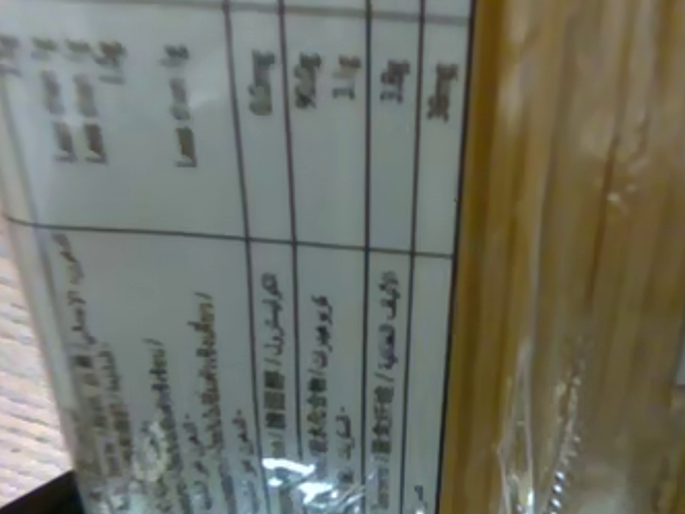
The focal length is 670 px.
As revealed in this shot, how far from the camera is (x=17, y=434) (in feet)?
0.37

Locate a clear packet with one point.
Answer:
(477, 221)

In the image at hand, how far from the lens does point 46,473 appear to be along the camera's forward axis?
0.378 ft

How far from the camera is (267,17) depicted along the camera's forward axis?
45 millimetres

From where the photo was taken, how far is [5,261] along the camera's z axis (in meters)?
0.10
